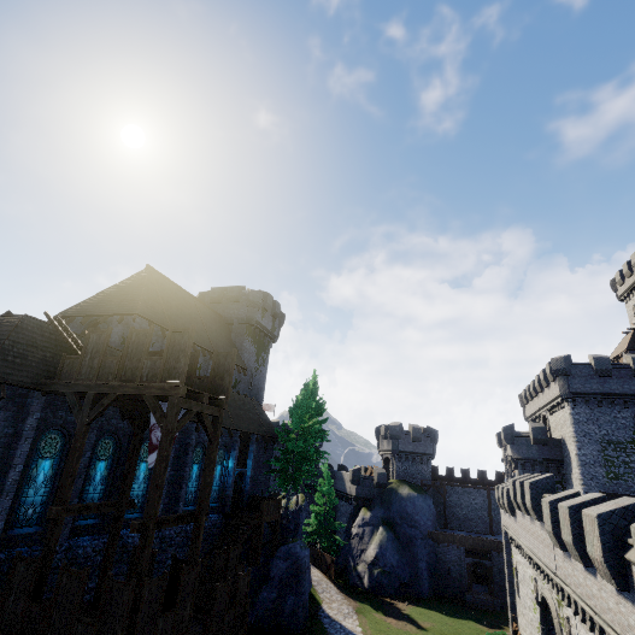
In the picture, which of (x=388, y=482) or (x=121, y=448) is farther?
(x=388, y=482)

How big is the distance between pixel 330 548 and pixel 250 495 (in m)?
19.3

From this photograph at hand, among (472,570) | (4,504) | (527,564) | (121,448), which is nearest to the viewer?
(4,504)

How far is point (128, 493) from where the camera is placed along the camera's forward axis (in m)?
16.0

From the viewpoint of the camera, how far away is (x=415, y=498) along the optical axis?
46.2 metres

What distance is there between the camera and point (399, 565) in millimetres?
41217

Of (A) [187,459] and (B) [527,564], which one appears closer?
(A) [187,459]

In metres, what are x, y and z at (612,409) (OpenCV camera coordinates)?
(26.96, 8.39, 36.28)

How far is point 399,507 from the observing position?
46.0m

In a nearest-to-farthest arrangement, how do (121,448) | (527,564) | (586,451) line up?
(121,448), (527,564), (586,451)

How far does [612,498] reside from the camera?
3387 cm

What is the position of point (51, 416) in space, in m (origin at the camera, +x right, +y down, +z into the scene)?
(-11.39, 4.21, 16.22)

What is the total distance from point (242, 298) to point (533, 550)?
30975 millimetres

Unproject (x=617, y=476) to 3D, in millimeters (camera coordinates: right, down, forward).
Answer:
(25951, 13804, 34490)

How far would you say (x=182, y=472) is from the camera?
24049 mm

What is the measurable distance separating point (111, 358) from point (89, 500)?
26.9ft

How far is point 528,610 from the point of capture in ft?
91.7

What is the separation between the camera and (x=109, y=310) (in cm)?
2534

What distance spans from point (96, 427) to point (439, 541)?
130 ft

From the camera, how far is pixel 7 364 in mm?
14510

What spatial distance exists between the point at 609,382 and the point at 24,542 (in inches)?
1747

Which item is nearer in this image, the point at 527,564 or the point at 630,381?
the point at 527,564

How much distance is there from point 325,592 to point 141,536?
103 ft
